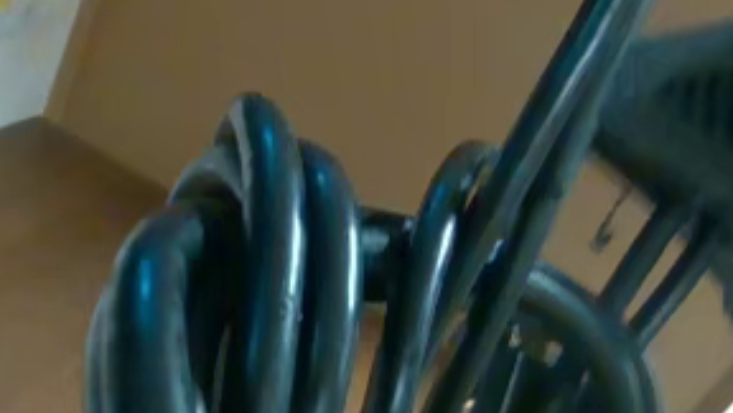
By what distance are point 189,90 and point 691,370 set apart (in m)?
0.639

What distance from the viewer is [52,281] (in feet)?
2.391

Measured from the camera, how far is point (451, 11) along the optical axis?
88.3cm

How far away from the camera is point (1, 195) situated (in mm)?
812

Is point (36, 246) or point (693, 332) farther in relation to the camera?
point (693, 332)

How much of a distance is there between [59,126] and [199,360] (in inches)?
39.81

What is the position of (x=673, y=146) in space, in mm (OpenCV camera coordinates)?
(59, -12, 170)

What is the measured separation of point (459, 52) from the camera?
892 mm

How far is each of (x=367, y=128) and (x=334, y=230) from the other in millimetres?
857

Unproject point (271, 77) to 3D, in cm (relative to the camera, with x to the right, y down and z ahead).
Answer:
(-11.2, -14.7, 94.9)

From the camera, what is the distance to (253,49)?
94.5 centimetres

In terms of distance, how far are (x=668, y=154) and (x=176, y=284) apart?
124 mm

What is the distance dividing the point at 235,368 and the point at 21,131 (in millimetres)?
963

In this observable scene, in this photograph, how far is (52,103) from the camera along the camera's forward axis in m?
1.018

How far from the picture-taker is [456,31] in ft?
2.911

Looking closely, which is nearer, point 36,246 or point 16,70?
point 36,246

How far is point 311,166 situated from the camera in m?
0.087

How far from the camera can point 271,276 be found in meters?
0.079

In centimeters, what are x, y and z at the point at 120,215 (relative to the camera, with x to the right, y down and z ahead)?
(-27.4, 1.0, 89.3)

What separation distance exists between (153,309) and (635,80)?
0.128 m

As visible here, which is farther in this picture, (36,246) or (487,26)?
(487,26)
